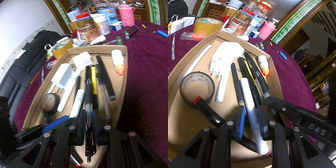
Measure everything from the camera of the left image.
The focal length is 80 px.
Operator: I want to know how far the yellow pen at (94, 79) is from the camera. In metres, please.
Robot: 0.190 meters
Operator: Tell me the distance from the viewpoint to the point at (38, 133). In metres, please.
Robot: 0.115 meters
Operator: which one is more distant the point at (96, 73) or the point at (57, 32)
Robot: the point at (57, 32)
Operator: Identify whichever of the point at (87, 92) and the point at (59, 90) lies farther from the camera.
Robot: the point at (59, 90)
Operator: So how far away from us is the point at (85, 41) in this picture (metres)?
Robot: 0.297 meters
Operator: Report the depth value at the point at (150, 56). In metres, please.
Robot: 0.174 meters
